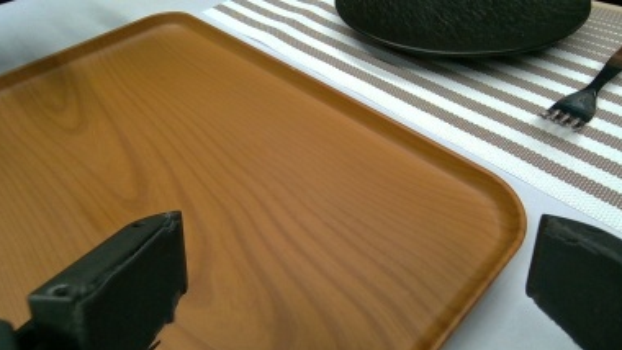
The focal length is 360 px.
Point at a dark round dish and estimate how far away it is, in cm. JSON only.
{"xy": [426, 28], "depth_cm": 30.5}
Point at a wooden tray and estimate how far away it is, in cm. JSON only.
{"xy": [356, 233], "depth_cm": 18.3}
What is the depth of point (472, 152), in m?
0.219
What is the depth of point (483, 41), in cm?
27.7
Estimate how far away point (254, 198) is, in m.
0.203
